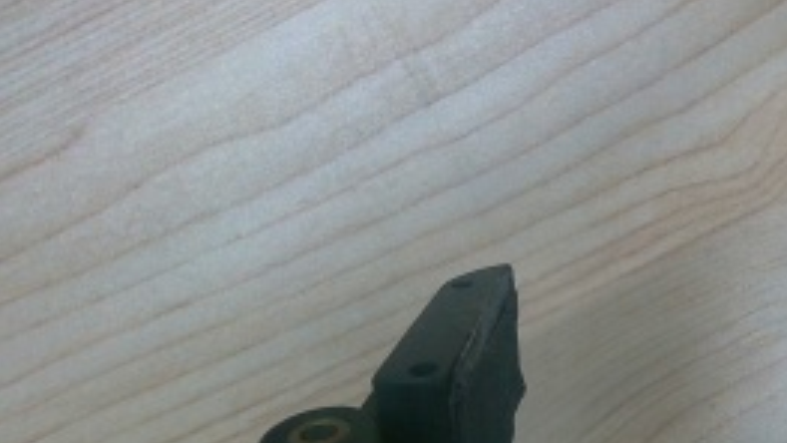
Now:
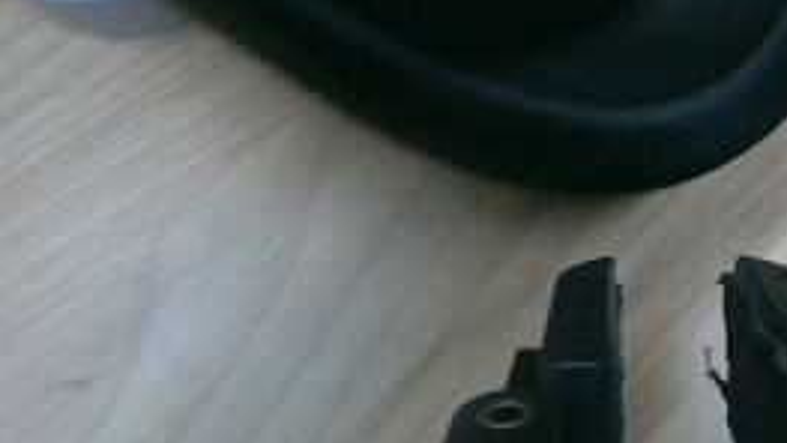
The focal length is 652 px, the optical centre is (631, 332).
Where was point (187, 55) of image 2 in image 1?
out of view
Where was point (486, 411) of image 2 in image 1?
on the gripper
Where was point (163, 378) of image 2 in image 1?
out of view
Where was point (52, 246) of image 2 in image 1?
out of view
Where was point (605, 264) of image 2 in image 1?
on the gripper
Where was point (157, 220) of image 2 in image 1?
out of view
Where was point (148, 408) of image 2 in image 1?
out of view
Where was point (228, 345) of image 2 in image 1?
out of view
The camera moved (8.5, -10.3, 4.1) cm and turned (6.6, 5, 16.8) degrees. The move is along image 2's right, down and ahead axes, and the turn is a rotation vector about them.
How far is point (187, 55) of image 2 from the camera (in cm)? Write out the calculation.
Match in image 1: out of view, so can't triangulate
Depth by eye ≈ 12.4 cm
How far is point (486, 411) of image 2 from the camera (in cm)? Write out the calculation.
Match in image 1: it moves with the camera, so can't triangulate
Depth by eye ≈ 7.6 cm
